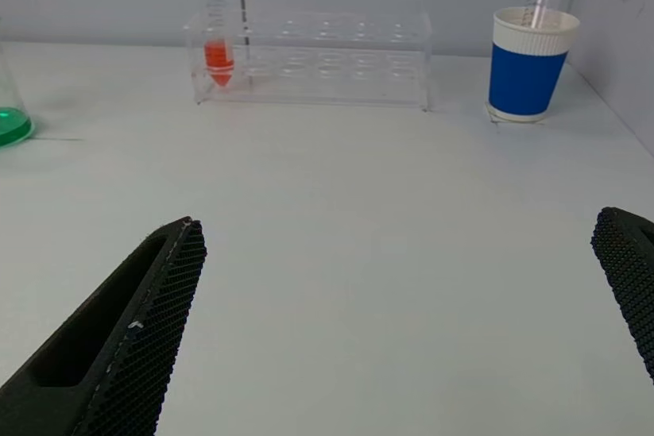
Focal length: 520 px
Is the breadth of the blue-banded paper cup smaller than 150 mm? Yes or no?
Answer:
yes
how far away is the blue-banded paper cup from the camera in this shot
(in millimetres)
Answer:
455 mm
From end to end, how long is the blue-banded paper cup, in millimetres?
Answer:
93 mm
